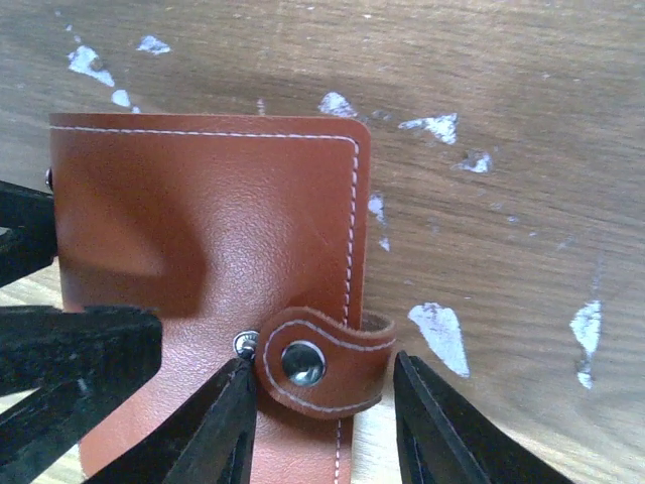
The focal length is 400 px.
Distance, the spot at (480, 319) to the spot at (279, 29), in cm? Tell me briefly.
About 8.6cm, straight-line.
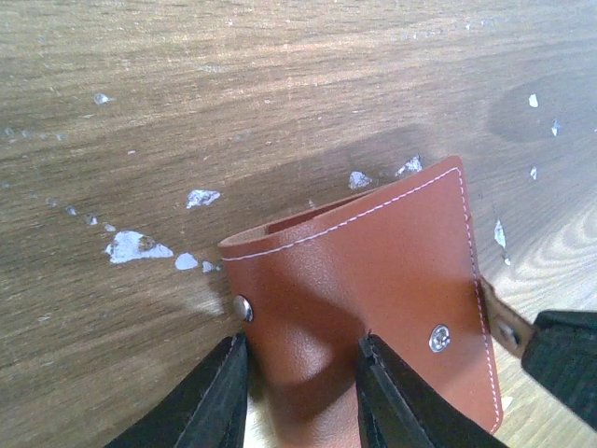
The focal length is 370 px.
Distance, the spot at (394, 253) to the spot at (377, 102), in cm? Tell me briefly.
About 5.0cm, straight-line.
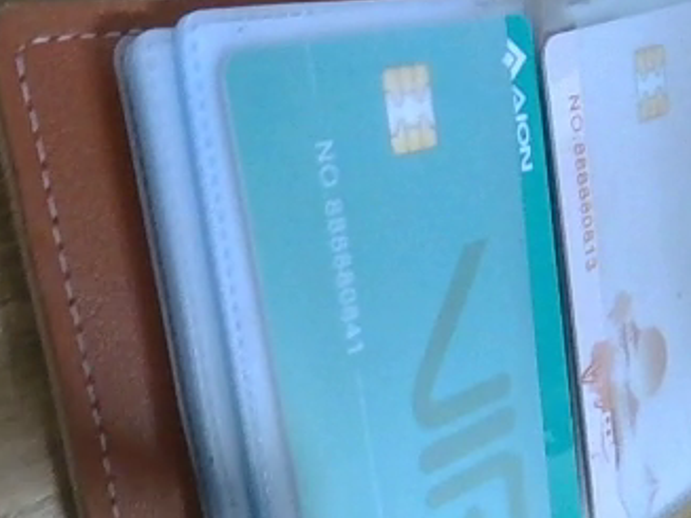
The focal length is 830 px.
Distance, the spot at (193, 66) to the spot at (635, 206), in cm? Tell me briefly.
About 8.4cm, straight-line.
